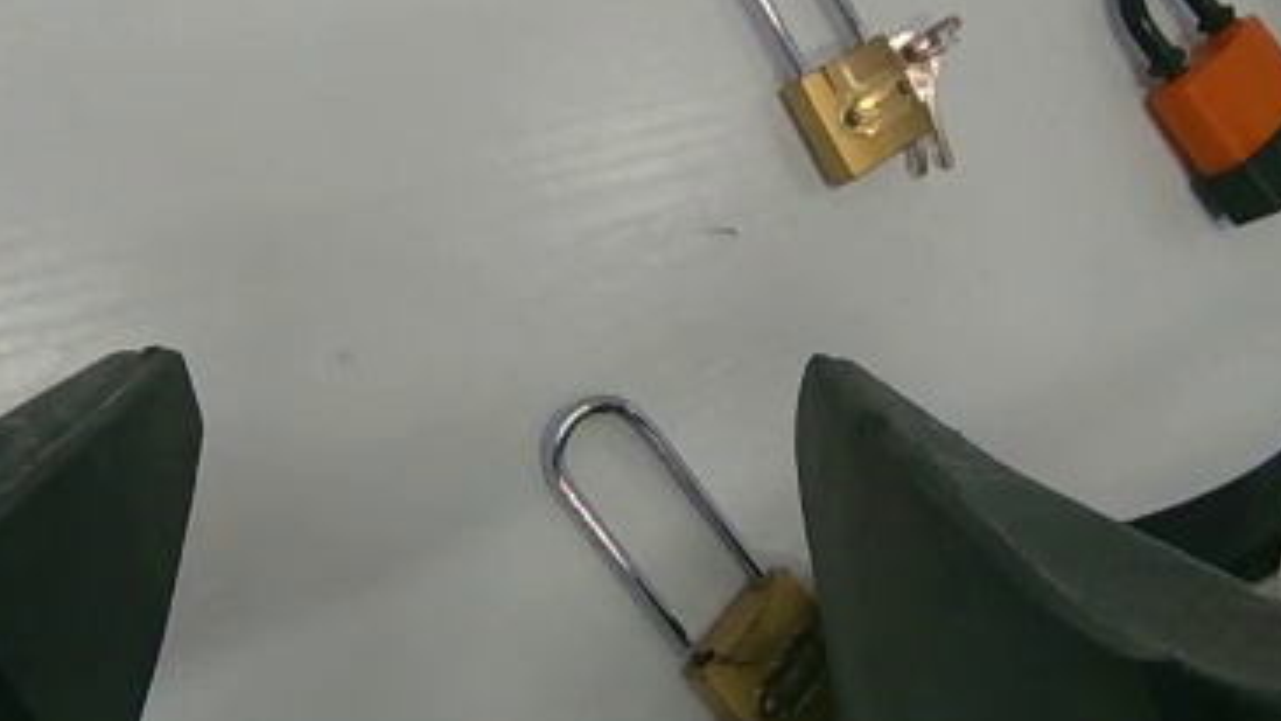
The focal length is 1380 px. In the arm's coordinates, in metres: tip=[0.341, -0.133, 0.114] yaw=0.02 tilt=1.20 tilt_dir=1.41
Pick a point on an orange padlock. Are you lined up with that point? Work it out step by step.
Orange padlock: pixel (1226, 117)
Where the gripper would land if lowered vertically: (248, 460)
Offset right in the picture ≈ 0.245 m
Offset up in the picture ≈ 0.100 m
Picture right, in the arm's axes = (cos(yaw), sin(yaw)) = (cos(0.02), sin(0.02)) = (1.000, 0.020)
Picture up, in the arm's axes = (-sin(yaw), cos(yaw)) = (-0.020, 1.000)
Move = offset right × picture right + offset up × picture up = 0.245 × (1.000, 0.020) + 0.100 × (-0.020, 1.000) = (0.243, 0.105) m
Target = tip + move = (0.341, -0.133) + (0.243, 0.105) = (0.584, -0.028) m
Distance to move = √(0.243² + 0.105²) = 0.265 m
Lined up (within 0.02 m)? 0.265 ≥ 0.02, so no
